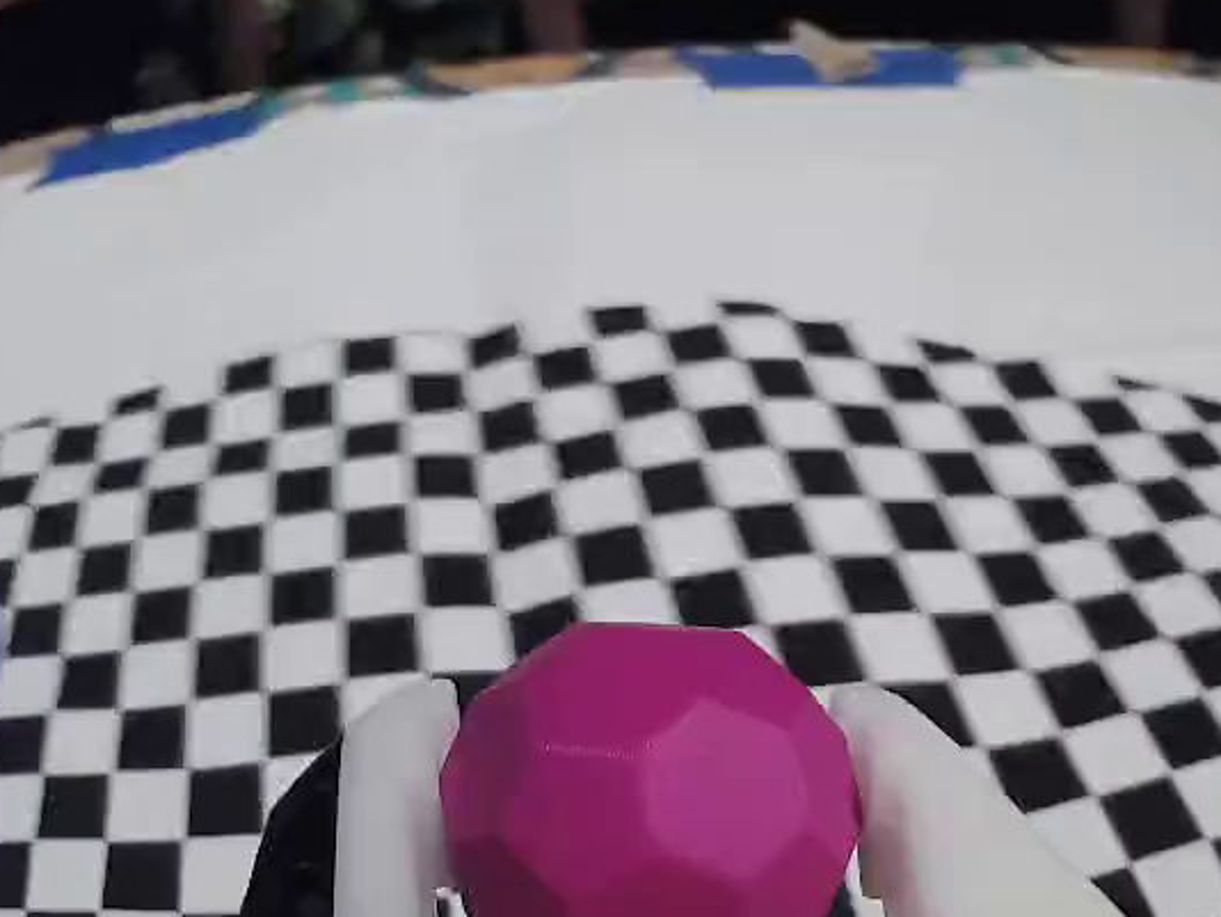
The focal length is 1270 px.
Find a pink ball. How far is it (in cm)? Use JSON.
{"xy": [652, 808], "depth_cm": 9.4}
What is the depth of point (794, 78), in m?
0.55
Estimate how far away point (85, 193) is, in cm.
46.4
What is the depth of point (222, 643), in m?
0.28
